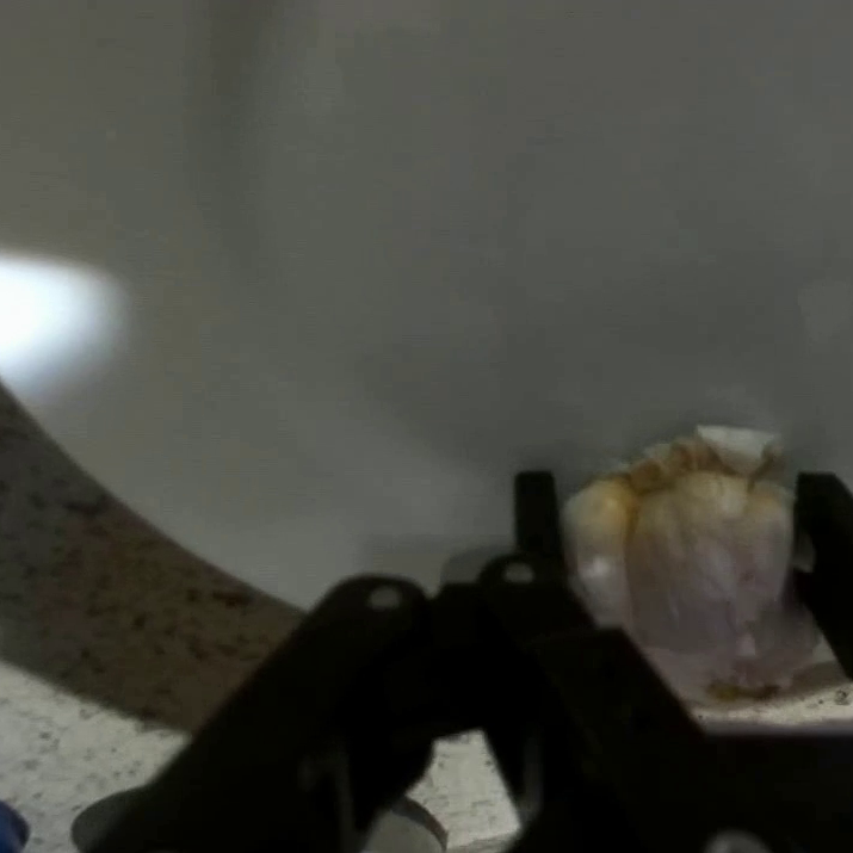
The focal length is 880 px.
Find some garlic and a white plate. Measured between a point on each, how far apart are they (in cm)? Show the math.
Garlic: at (711, 572), depth: about 14.4 cm
White plate: at (458, 264), depth: about 13.0 cm
Difference in the image plane: about 6.3 cm
Depth difference = 14.4 - 13.0 = 1.4 cm
Distance = sqrt(difference in the image plane^2 + depth difference^2) = sqrt(6.3^2 + 1.4^2) = 6.5 cm
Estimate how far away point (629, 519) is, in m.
0.151
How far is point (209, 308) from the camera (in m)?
0.124
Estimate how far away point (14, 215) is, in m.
0.105
